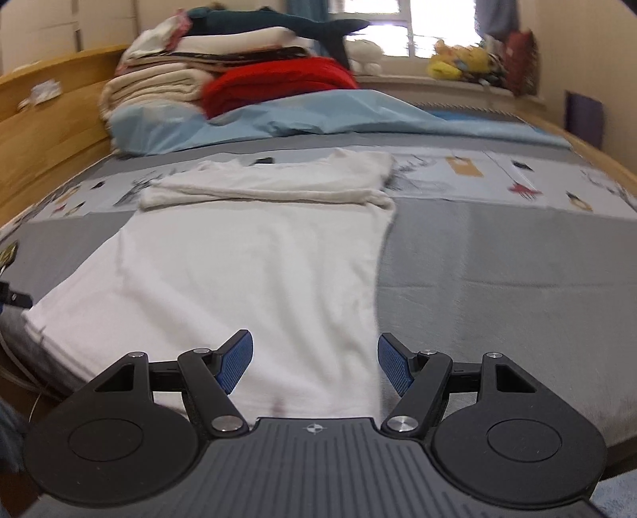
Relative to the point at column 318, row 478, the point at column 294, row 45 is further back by 86.1 centimeters.
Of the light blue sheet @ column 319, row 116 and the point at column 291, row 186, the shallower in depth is the point at column 291, row 186.
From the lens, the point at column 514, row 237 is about 33.4 centimeters away.
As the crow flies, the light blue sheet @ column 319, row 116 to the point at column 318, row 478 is 96.9 centimeters.
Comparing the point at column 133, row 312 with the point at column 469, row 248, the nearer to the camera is the point at column 133, row 312.
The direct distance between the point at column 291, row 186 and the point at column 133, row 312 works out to 31.5 centimeters.
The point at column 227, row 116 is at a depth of 96.3 centimeters.
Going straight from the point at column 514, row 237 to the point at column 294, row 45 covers 104.4 centimeters.
